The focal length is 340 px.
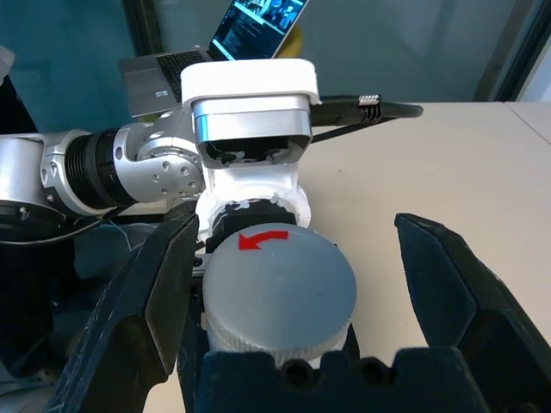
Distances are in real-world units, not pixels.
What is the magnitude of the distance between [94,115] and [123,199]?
1.39 metres

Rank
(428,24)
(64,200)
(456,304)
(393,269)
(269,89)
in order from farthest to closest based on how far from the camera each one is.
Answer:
1. (428,24)
2. (393,269)
3. (64,200)
4. (269,89)
5. (456,304)

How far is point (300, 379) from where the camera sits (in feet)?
0.21

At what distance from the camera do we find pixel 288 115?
0.14m

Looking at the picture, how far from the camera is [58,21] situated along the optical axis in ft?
3.85

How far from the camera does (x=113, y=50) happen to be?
1246 mm

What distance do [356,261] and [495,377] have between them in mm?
309

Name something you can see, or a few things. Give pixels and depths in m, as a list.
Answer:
- laptop (249, 34): 0.551 m

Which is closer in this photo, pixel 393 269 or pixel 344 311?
pixel 344 311

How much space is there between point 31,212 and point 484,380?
0.29 m

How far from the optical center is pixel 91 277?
1302 mm

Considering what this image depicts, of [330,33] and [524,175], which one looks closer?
[524,175]

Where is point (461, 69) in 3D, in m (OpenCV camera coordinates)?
(0.779, -0.554, 1.359)

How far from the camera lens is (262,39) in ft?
1.73

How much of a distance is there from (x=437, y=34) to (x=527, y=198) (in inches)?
40.56

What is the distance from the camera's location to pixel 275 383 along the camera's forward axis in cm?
5.8

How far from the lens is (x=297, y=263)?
0.11 m

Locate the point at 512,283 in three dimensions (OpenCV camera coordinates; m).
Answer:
(0.262, 0.084, 0.360)
